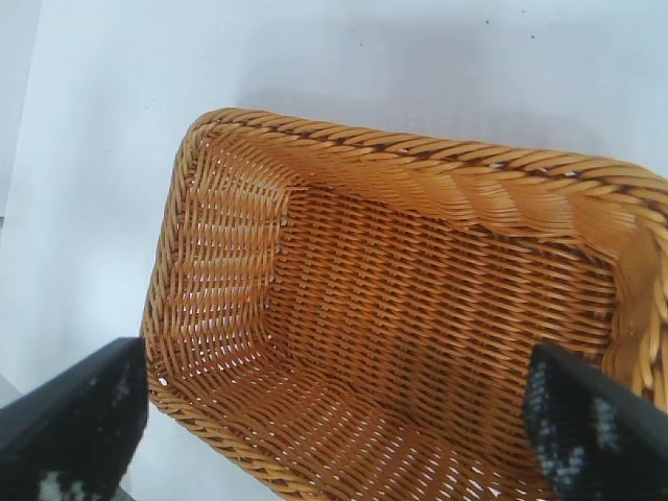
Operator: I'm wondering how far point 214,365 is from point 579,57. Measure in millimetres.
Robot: About 276 millimetres
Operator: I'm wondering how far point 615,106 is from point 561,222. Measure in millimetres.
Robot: About 71 millimetres
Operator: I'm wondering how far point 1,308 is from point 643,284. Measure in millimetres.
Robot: About 622 millimetres
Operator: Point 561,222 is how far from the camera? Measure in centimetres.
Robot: About 24.0 centimetres
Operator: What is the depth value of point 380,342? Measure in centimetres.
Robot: About 32.0 centimetres
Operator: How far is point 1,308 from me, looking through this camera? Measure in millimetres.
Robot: About 591 millimetres
